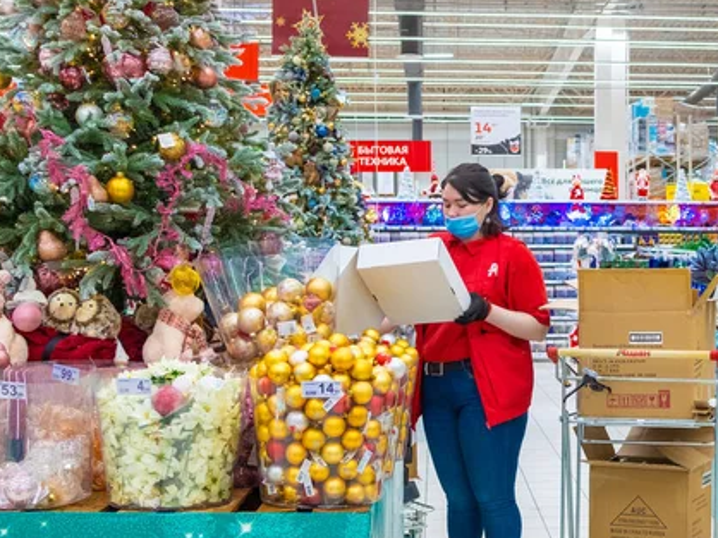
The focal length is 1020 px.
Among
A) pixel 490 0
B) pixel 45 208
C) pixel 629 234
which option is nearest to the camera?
pixel 45 208

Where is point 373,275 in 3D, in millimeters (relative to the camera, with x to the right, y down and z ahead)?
(43, 20, 2977)

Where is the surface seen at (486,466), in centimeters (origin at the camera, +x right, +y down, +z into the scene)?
(43, 67, 345)

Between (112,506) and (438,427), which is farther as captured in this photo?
(438,427)

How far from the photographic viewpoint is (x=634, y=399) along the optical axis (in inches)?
131

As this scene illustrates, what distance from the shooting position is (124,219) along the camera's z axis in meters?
3.00

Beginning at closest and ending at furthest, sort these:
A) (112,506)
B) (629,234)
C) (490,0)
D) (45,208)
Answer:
(112,506) → (45,208) → (629,234) → (490,0)

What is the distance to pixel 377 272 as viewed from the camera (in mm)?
2951

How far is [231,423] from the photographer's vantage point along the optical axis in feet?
8.08

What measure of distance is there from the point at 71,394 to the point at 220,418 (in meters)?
0.39

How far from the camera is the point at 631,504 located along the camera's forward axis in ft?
11.5

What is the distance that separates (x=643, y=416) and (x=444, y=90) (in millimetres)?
23254

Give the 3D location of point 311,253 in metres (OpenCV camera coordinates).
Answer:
(-0.14, -0.05, 3.07)

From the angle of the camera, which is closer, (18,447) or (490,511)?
(18,447)

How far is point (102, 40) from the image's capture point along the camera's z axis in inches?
119

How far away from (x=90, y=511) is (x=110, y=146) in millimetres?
1067

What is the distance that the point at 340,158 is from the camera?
770 cm

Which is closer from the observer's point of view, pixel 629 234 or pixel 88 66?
pixel 88 66

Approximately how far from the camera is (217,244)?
325 cm

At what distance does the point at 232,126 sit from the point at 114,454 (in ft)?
4.27

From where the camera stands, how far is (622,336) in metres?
3.37

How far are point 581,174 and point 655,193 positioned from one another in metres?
1.20

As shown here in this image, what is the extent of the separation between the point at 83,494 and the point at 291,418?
57 cm
